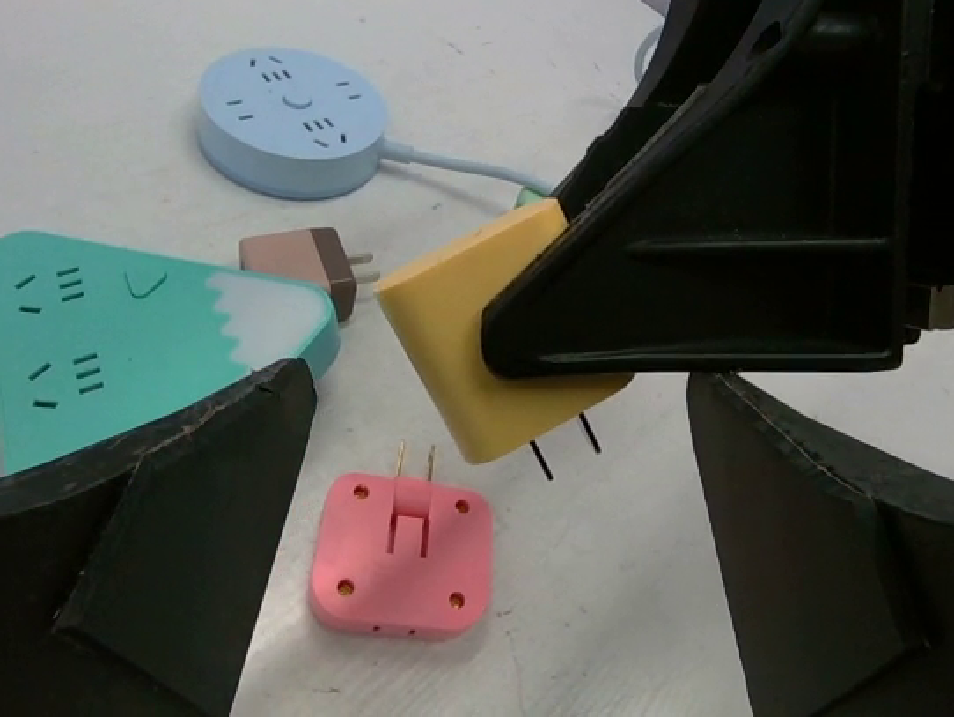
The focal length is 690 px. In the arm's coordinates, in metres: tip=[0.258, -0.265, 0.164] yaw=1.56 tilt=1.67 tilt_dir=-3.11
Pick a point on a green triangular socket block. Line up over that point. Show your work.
Green triangular socket block: pixel (95, 330)
Spot straight below the gripper: (497, 378)
Gap right in the image ≈ -0.121 m
Gap up in the image ≈ 0.072 m
Image right, in the arm's axes = (cos(yaw), sin(yaw)) = (cos(1.56), sin(1.56)) = (0.011, 1.000)
Image up, in the arm's axes = (-sin(yaw), cos(yaw)) = (-1.000, 0.011)
Move = gap right * image right + gap up * image up = -0.121 * (0.011, 1.000) + 0.072 * (-1.000, 0.011) = (-0.073, -0.120) m
New position = tip + move = (0.258, -0.265) + (-0.073, -0.120) = (0.185, -0.385) m
Length of the move = sqrt((-0.073)^2 + (-0.120)^2) = 0.140 m
Lined up to begin with (within 0.02 m)? 0.140 >= 0.02, so no
